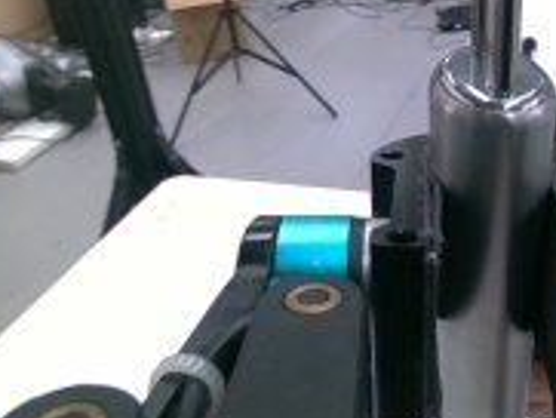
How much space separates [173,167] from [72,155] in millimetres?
834

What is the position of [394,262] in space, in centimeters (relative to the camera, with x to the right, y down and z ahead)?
(1.4, 0.6, 7.7)

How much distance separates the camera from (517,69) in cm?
7.9

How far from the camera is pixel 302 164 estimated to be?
2.109 meters

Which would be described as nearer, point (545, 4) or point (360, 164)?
point (545, 4)

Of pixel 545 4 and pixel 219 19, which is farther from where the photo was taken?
pixel 219 19

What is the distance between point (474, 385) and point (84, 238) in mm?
1896

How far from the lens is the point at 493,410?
99 millimetres

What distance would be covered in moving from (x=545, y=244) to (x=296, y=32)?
3.198m

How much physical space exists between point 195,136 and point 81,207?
48.0 centimetres

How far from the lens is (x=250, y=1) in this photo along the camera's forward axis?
365.2cm

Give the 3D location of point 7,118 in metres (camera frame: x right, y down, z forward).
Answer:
(-0.936, -0.329, 2.573)

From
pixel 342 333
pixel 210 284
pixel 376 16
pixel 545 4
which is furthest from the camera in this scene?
pixel 376 16

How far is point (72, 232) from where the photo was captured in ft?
6.418

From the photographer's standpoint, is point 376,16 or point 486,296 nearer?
point 486,296

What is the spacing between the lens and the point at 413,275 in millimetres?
77

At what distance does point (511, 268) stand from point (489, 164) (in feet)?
0.052

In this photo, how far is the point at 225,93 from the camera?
8.721ft

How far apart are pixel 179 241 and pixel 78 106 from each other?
1883 mm

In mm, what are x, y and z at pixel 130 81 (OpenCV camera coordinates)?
(-308, -277, 1508)

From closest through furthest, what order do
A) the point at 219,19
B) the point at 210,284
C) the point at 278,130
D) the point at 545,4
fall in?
the point at 545,4
the point at 210,284
the point at 278,130
the point at 219,19

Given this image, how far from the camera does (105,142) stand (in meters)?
2.399

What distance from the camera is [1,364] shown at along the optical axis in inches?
23.96
